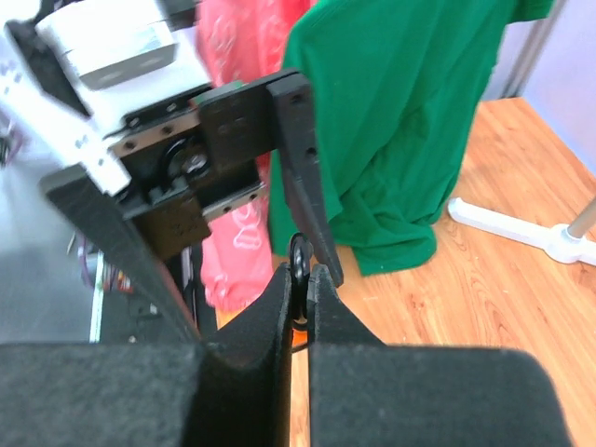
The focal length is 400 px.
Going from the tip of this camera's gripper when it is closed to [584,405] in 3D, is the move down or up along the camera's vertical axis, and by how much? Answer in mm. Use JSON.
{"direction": "down", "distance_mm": 207}

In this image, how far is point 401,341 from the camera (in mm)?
523

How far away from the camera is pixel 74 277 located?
57.8 centimetres

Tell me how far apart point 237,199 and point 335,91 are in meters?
0.200

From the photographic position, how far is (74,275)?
58.1 cm

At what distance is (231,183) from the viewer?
0.881ft

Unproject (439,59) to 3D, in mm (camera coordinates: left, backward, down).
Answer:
(-177, -487, -205)

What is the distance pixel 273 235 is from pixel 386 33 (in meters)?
0.245

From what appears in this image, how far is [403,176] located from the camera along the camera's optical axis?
0.631 meters

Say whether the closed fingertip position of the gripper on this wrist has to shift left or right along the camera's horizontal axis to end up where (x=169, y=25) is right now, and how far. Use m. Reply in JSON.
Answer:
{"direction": "left", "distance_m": 0.055}

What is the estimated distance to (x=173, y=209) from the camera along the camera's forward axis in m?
0.240

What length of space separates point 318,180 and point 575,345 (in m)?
0.497

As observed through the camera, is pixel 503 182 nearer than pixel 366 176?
No

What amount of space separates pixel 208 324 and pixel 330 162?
0.270 m

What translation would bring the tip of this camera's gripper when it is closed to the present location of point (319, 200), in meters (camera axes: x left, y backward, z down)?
(-0.010, -0.088, -0.032)

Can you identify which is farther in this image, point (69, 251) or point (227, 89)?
point (69, 251)

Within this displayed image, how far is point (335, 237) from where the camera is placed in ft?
1.999

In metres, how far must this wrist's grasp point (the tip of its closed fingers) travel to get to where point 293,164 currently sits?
0.095

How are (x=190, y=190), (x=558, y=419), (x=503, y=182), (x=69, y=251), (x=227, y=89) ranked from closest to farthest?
(x=558, y=419), (x=227, y=89), (x=190, y=190), (x=69, y=251), (x=503, y=182)

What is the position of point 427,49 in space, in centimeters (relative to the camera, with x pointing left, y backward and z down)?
(-15.6, -46.7, -20.8)

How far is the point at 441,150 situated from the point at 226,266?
1.218ft

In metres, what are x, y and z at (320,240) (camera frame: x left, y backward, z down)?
(-0.014, -0.241, 0.010)

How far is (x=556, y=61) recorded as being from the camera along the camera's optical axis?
0.761m

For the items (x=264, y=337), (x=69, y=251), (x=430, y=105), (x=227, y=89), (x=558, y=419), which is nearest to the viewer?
(x=558, y=419)

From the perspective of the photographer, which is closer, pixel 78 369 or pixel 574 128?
pixel 78 369

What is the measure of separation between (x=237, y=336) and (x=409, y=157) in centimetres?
58.5

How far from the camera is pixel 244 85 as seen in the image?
0.207 m
